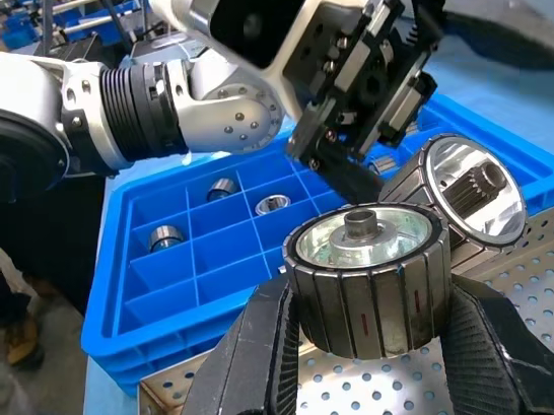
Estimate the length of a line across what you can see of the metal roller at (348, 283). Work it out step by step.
Actual size ≈ 3.3 cm
Opposite edges: (293, 290), (449, 272)
Apparent size = √((449 - 293)² + (290 - 272)²) = 157 px
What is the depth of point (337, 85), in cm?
15.4
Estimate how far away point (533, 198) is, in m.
0.284
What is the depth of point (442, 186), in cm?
11.5
